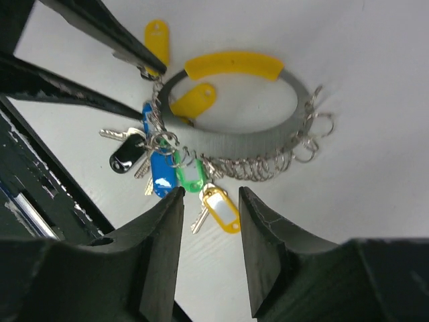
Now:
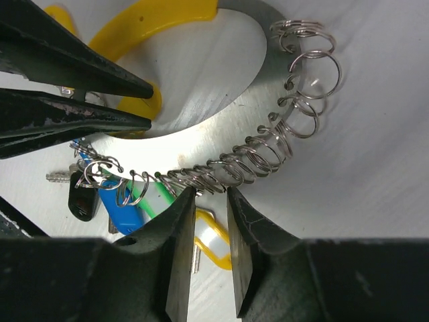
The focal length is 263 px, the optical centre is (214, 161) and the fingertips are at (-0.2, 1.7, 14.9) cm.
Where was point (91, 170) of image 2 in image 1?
[157, 137]
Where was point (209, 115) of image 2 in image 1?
[246, 130]
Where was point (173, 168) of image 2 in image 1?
[213, 155]
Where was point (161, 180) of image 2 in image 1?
[203, 159]
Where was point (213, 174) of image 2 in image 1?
[236, 165]
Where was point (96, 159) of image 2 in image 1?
[163, 130]
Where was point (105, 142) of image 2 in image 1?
[171, 121]
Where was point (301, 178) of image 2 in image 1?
[291, 184]
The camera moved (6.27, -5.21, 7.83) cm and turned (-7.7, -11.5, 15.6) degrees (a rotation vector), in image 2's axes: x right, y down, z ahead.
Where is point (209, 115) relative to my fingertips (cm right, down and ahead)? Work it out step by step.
Match in image 1: (246, 130)
Lens distortion: small
With the camera's turn undone = (246, 130) rotated by (7.7, 11.5, -15.6) degrees = (287, 76)
Shift in x = 287 - 209 = 78 px
Pixels from centre = 287 - 214 = 73 px
Depth = (focal length × move right - pixels from centre × move ahead) / shift = (263 × 6.27 - 73 × 7.83) / 78 = (1649.01 - 571.59) / 78 = 1077.42 / 78 = 13.8 cm
Right of the camera = (x - centre x) × depth / focal length = (209 - 214) × 13.8 / 263 = -0.3 cm
Down from the camera = (y - centre y) × depth / focal length = (115 - 161) × 13.8 / 263 = -2.4 cm
Offset = (right, down, depth) - fingertips = (-0.3, -2.4, 13.8) - (-0.2, 1.7, 14.9) = (-0.1, -4.1, -1.1) cm
Would closing now pinch that exact spot? no
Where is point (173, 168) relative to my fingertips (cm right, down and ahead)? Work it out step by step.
Match in image 1: (213, 155)
Lens distortion: small
With the camera's turn undone = (213, 155) rotated by (7.7, 11.5, -15.6) degrees = (260, 112)
Shift in x = 260 - 173 = 87 px
Pixels from centre = 260 - 214 = 46 px
Depth = (focal length × move right - pixels from centre × move ahead) / shift = (263 × 6.27 - 46 × 7.83) / 87 = (1649.01 - 360.18) / 87 = 1288.83 / 87 = 14.8 cm
Right of the camera = (x - centre x) × depth / focal length = (173 - 214) × 14.8 / 263 = -2.3 cm
Down from the camera = (y - centre y) × depth / focal length = (168 - 161) × 14.8 / 263 = 0.4 cm
Offset = (right, down, depth) - fingertips = (-2.3, 0.4, 14.8) - (-0.2, 1.7, 14.9) = (-2.1, -1.3, -0.1) cm
Would closing now pinch that exact spot? maybe
